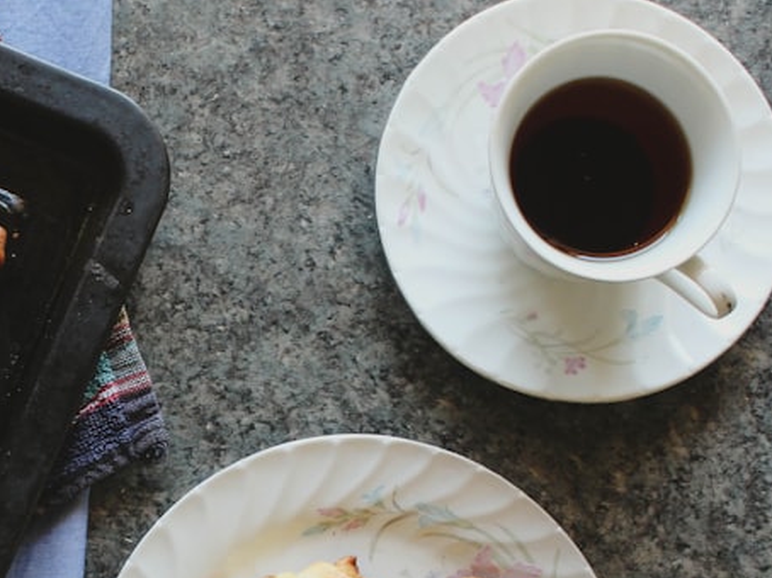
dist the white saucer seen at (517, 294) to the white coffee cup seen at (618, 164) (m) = 0.055
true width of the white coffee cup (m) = 0.087
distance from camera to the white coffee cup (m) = 0.643
